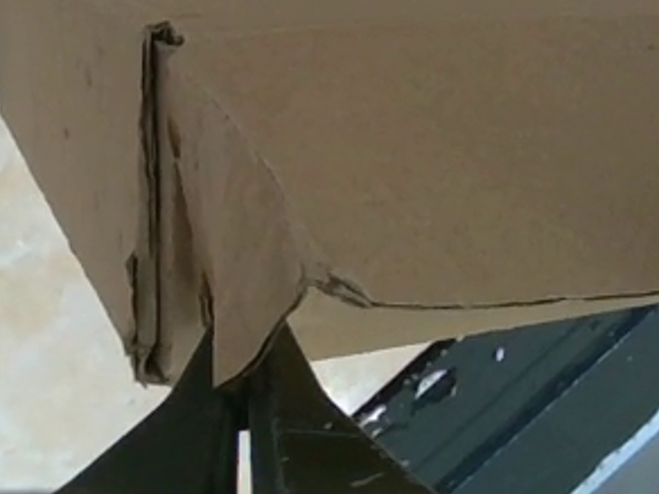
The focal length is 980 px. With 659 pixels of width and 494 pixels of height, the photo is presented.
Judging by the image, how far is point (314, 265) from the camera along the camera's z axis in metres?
0.115

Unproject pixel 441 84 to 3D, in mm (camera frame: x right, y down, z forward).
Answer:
(16, -24, 144)

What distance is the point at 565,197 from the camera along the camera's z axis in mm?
136

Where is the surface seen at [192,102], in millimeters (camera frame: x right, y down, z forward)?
(-20, -21, 141)

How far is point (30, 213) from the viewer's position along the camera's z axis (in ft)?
1.106

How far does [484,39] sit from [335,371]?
276 millimetres

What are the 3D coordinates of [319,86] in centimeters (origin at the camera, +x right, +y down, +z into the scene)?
(-0.2, -2.3, 13.7)

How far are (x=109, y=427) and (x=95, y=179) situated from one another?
0.674 ft

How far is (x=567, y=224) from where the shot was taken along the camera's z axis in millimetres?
133

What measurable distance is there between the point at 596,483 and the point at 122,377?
0.822ft

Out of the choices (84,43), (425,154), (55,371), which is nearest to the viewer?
(425,154)

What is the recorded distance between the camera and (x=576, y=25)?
16.2cm

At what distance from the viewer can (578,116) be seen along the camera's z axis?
0.488 ft

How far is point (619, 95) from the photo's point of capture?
6.09 inches

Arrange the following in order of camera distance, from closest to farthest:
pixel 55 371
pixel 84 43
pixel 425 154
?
pixel 425 154
pixel 84 43
pixel 55 371

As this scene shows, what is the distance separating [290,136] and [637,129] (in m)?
0.056

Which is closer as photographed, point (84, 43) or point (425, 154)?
point (425, 154)

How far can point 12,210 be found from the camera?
334 mm

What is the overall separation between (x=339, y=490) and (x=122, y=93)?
0.349ft

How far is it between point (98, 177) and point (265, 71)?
6.9cm

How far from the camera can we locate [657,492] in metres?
0.517

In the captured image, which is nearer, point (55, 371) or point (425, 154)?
point (425, 154)
